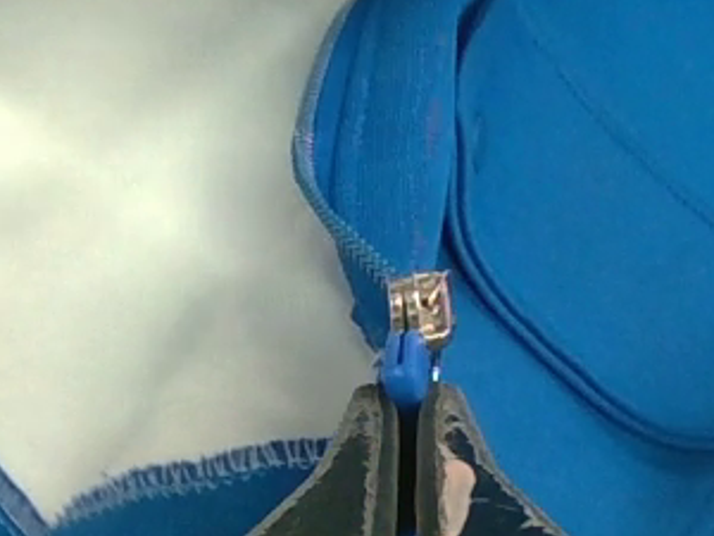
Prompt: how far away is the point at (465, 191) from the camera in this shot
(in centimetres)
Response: about 27.4 cm

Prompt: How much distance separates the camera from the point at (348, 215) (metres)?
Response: about 0.257 m

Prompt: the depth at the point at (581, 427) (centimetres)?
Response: about 25.0 cm

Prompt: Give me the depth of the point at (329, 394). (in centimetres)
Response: about 25.1 cm

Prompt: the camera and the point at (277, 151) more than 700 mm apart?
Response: no

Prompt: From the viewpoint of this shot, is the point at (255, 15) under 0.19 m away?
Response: no

